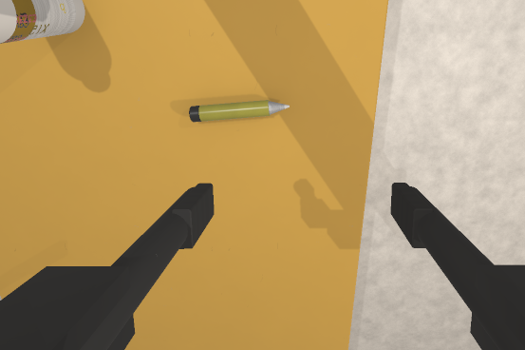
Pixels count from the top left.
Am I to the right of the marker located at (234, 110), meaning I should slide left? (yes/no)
yes
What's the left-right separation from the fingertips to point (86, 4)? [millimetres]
222 millimetres left or so.
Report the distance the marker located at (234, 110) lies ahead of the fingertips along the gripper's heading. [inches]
7.6 inches forward.
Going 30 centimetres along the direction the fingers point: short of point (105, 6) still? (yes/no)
no
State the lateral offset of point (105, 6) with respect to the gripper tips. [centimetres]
20.3 centimetres left, more or less.
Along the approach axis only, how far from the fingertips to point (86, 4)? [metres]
0.182 metres ahead.
